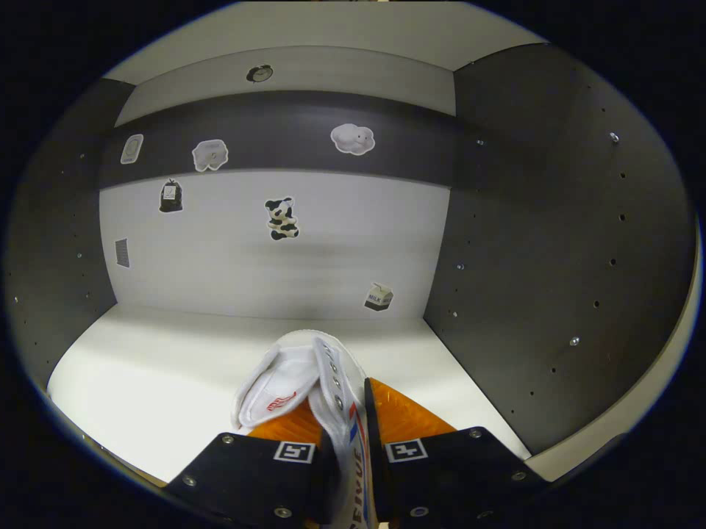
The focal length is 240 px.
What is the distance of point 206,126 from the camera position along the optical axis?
186mm

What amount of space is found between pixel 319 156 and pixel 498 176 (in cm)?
18.8

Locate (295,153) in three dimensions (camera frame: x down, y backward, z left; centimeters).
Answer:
(-13.7, -22.4, 6.2)

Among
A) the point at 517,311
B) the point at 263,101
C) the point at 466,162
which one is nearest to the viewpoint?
the point at 517,311

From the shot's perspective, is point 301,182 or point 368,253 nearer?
point 301,182

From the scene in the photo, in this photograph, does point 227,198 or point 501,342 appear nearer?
point 501,342

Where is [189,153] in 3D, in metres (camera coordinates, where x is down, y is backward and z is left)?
(-0.149, -0.194, 0.189)

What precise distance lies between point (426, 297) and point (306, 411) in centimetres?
26.9

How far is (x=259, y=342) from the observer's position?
250 mm

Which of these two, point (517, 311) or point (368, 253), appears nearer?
point (517, 311)

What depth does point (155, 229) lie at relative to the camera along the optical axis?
8.58 inches

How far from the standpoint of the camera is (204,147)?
19.7 cm

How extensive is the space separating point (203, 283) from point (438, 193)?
1.076ft

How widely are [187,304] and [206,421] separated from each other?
0.652ft

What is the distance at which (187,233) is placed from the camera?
0.231m

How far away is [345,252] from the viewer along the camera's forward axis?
0.279 meters

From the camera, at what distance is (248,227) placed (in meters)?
0.246

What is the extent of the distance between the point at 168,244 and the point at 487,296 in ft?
1.227

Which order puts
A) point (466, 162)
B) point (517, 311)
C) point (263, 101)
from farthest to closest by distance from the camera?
point (466, 162) → point (263, 101) → point (517, 311)

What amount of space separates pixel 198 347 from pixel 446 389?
0.281 metres

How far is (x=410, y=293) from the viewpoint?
319mm

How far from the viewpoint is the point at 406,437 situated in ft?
0.220

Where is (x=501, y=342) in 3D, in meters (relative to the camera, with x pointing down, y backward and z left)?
(0.081, -0.175, -0.138)
